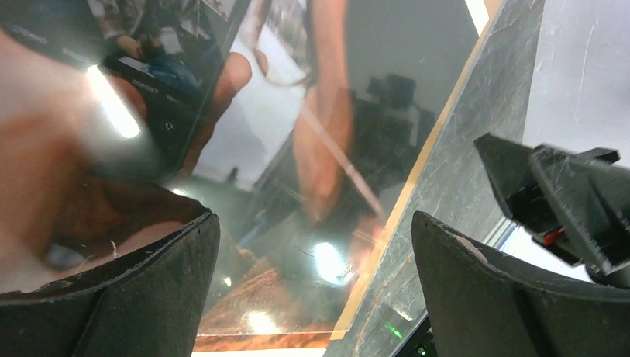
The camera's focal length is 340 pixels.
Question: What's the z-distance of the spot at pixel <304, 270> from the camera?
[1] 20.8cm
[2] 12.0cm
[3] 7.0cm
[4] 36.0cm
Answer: 1

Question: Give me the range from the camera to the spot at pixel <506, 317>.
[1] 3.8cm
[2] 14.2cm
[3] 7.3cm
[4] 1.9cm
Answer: 3

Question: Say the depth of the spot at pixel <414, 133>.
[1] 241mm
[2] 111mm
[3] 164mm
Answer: 1

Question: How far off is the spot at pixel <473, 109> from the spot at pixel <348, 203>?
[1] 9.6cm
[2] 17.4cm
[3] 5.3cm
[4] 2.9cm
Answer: 2

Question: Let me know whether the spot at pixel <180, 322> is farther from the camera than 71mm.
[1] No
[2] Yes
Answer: 2

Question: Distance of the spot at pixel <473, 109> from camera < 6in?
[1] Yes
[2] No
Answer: 2

